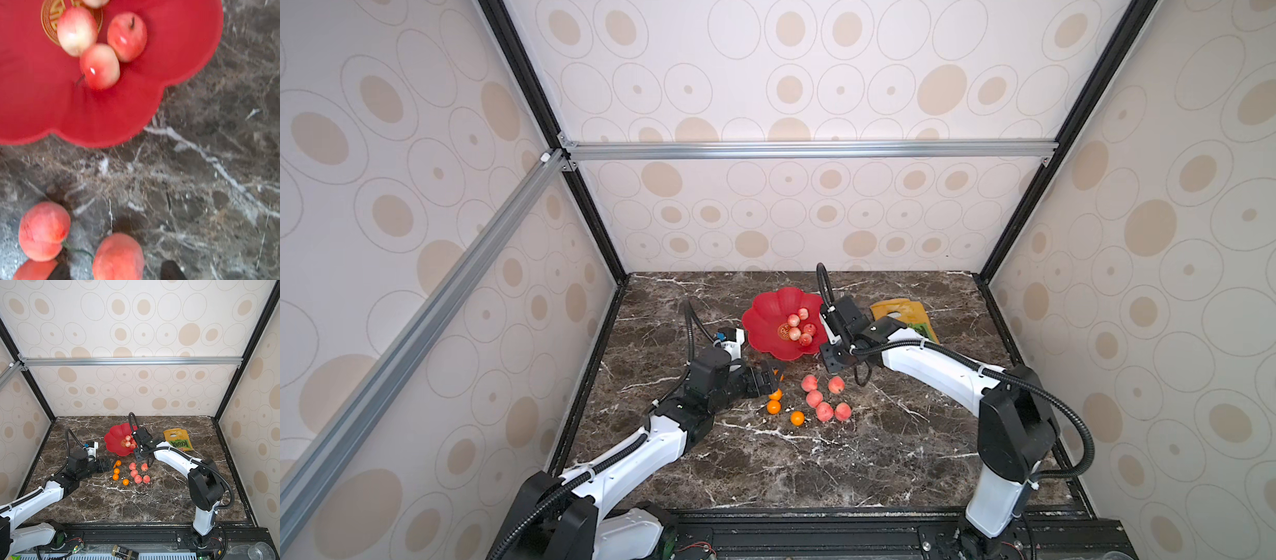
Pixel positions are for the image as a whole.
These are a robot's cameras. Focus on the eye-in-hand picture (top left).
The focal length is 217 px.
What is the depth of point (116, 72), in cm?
18.2
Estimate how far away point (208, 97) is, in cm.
21.1
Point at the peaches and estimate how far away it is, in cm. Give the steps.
Location: (44, 230)
Edge pixels: (20, 220), (63, 240)
Size in the image = √((63 - 20)² + (240 - 220)²) = 47 px
Physical size ≈ 3.6 cm
Depth = focal length × physical size / size in the image = 217 × 3.6 / 47 = 16.6 cm
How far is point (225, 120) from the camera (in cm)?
21.1
